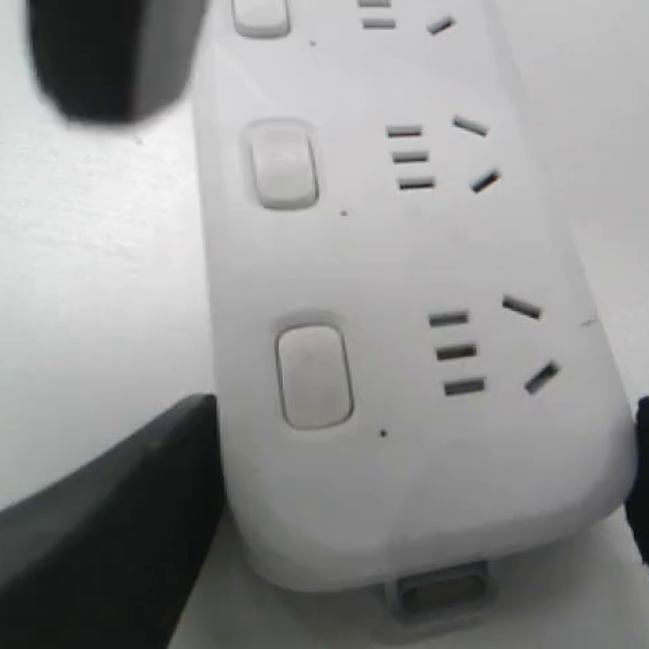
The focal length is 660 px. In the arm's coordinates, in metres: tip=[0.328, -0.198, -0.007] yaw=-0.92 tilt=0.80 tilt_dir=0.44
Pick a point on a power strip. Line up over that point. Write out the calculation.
Power strip: pixel (414, 271)
Spot straight below the gripper: (432, 471)
Error right in the picture: about -0.006 m
Error up in the picture: about 0.033 m
Picture right, in the arm's axes = (cos(yaw), sin(yaw)) = (cos(-0.92), sin(-0.92)) = (0.606, -0.796)
Picture up, in the arm's axes = (-sin(yaw), cos(yaw)) = (0.796, 0.606)
Move = error right * picture right + error up * picture up = -0.006 * (0.606, -0.796) + 0.033 * (0.796, 0.606) = (0.023, 0.025) m
New position = tip + move = (0.328, -0.198) + (0.023, 0.025) = (0.351, -0.173) m
Distance to move = sqrt(0.023^2 + 0.025^2) = 0.034 m
Lined up before moving (within 0.02 m)? 0.034 >= 0.02, so no
